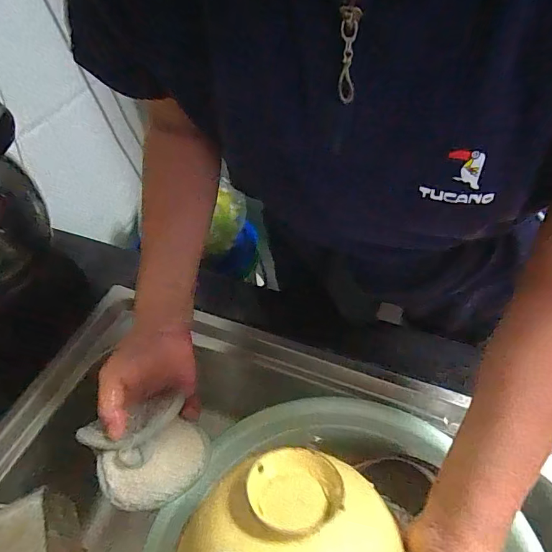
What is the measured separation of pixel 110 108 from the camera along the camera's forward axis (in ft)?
2.769

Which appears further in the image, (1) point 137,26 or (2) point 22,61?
(2) point 22,61

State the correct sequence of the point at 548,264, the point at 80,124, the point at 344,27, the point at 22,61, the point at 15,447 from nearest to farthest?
the point at 344,27, the point at 548,264, the point at 15,447, the point at 22,61, the point at 80,124

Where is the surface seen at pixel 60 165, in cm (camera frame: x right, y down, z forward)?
(-39.7, -20.3, 79.1)

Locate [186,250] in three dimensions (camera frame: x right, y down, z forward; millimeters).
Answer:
(-87, -25, 420)

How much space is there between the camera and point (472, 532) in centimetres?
27.5

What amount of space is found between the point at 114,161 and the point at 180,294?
0.602 metres

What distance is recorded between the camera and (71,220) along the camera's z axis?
845 mm

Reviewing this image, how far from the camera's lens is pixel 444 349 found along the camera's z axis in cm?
47.8

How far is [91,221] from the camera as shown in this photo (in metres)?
0.889

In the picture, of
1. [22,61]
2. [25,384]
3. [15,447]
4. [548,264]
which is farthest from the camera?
[22,61]

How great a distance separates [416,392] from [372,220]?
0.224 m

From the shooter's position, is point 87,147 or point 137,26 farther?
point 87,147

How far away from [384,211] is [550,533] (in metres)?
0.341

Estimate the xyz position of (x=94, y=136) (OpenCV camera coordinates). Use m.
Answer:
(-0.355, -0.273, 0.839)

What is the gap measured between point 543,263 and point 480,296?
0.696ft

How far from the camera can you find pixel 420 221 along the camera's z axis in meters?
0.304

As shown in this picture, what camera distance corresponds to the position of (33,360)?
53.4 cm

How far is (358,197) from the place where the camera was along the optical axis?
12.33 inches

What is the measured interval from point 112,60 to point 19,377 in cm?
39.6

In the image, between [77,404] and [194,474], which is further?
[77,404]

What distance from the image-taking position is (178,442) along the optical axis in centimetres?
37.9

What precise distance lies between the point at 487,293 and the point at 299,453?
0.286m
